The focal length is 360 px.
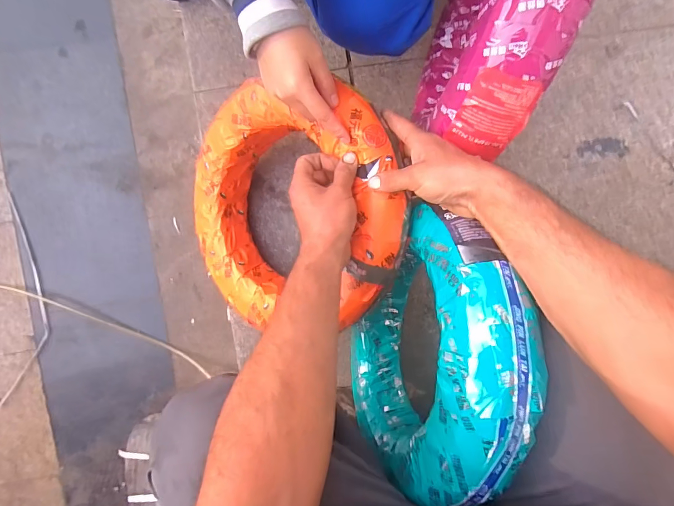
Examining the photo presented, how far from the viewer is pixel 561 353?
0.35m

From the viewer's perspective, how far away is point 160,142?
831 mm

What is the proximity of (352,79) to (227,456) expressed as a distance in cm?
63.8

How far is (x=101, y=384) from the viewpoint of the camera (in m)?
0.83

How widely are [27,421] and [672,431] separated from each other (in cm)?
114.3

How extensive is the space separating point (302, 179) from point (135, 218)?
0.60 m

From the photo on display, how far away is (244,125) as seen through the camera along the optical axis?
53.1 cm

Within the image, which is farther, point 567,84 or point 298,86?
point 567,84

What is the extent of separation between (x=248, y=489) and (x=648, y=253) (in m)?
0.83

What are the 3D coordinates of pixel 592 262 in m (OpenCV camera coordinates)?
(0.200, 0.008, 0.283)

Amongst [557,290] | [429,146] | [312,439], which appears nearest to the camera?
[312,439]

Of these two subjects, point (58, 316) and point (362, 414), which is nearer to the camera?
point (362, 414)

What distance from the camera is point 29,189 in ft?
2.68

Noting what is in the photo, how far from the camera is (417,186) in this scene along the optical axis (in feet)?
1.22

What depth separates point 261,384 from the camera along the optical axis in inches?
10.94

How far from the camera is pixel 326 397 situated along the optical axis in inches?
11.70

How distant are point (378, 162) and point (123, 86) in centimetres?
72.3

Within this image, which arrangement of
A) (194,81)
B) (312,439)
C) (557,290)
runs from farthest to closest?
1. (194,81)
2. (557,290)
3. (312,439)

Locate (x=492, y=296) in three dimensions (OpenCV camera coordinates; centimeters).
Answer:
(14.3, 4.0, 33.2)

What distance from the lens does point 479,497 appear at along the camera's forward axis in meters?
0.34

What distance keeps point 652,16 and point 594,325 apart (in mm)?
750

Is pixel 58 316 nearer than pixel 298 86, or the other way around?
pixel 298 86

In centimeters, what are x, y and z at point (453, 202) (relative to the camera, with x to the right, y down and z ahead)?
(11.8, -5.1, 36.9)
